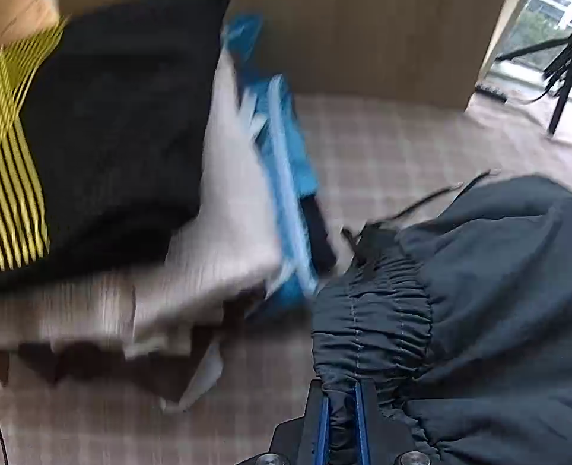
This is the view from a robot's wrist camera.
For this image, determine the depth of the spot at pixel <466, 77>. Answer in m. 0.409 meters
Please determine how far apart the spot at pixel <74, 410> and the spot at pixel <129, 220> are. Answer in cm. 20.8 centimeters
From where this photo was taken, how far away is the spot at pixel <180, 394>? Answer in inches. 9.3 inches
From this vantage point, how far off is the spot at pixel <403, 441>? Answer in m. 0.075 meters
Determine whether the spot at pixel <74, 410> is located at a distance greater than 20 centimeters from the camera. yes
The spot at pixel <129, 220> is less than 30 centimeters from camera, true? yes
